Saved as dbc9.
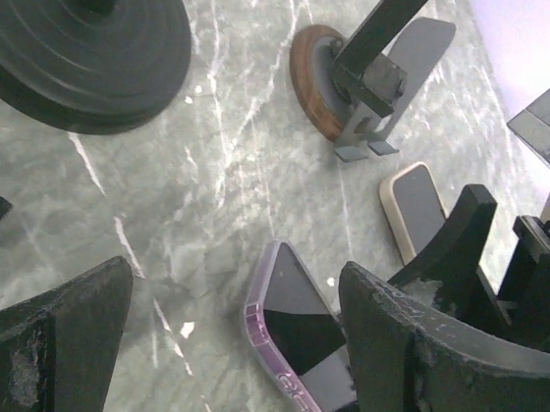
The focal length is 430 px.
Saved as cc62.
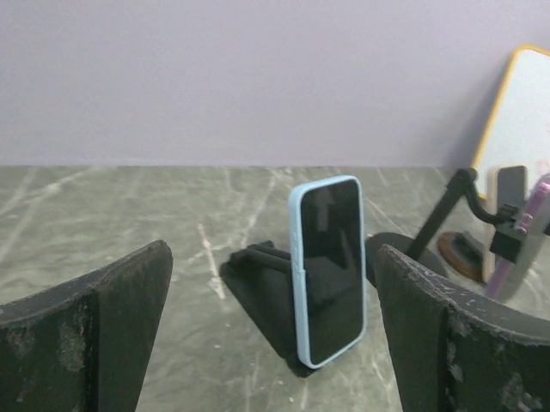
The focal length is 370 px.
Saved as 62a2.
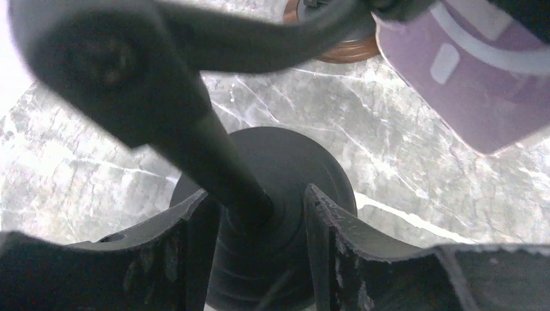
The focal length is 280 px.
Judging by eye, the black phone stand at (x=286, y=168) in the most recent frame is 17.3 centimeters from the camera.
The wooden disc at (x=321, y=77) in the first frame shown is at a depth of 30.3 centimeters.
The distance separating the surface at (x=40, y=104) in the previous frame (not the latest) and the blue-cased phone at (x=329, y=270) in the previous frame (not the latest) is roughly 35.8 centimeters.
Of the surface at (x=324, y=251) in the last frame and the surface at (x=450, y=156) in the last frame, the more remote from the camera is the surface at (x=450, y=156) in the last frame.
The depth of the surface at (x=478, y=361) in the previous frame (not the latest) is 6.8 centimeters.
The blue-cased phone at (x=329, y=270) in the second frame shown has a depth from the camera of 29.4 centimeters.
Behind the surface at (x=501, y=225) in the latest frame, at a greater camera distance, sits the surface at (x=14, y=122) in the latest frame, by 7.7 centimeters.
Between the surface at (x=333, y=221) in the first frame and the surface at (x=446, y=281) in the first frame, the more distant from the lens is the surface at (x=333, y=221) in the first frame.
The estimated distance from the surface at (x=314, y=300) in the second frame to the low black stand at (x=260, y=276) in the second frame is 10.0 centimeters.
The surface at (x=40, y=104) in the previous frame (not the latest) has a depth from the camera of 41.0 centimeters.
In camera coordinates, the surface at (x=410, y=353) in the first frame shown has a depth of 8.3 centimeters.
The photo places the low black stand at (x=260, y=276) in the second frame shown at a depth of 37.7 centimeters.
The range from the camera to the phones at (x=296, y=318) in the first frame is 21.7 centimeters.
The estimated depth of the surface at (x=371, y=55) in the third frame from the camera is 20.4 centimeters.
